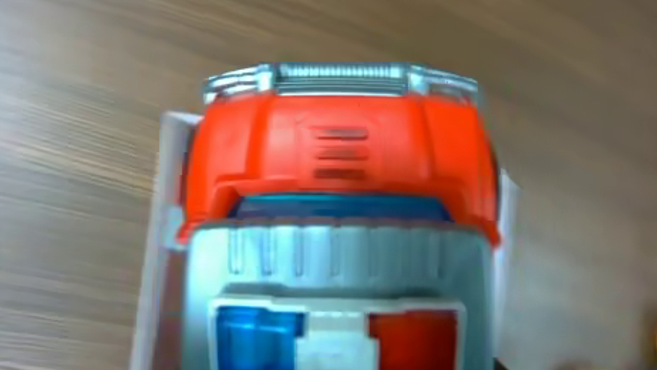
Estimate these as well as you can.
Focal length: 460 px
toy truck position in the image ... (334, 275)
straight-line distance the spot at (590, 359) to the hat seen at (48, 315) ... no hat visible
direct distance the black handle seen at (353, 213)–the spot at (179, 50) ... no black handle visible
